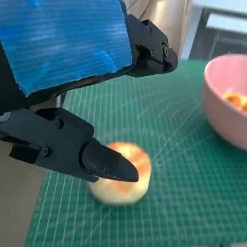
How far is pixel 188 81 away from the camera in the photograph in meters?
0.456

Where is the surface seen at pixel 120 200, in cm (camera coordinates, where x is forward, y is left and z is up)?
(21.3, 0.3, -8.1)

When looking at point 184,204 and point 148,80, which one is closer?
point 184,204

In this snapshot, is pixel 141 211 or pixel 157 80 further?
pixel 157 80

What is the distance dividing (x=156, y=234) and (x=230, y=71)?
297 mm

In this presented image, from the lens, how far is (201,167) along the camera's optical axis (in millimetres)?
291

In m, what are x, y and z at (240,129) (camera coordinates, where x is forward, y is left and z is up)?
(0.240, -0.145, -0.008)

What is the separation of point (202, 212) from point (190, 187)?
34 mm

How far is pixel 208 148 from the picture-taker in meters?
0.318

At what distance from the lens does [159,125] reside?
1.147 feet

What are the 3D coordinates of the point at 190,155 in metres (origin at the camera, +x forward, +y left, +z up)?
(0.307, -0.105, -0.049)

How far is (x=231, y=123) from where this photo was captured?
0.247 metres

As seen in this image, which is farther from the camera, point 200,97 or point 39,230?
point 200,97

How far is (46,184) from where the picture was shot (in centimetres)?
25.8

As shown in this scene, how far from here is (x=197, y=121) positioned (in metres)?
0.364

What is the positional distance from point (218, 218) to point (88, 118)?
0.242 m

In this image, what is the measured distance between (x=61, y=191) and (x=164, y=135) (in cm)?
17.8

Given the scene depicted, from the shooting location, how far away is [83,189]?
0.256 meters

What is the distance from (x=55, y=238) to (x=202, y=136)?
26.1cm

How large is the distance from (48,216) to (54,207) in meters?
0.011

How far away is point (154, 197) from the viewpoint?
256 millimetres
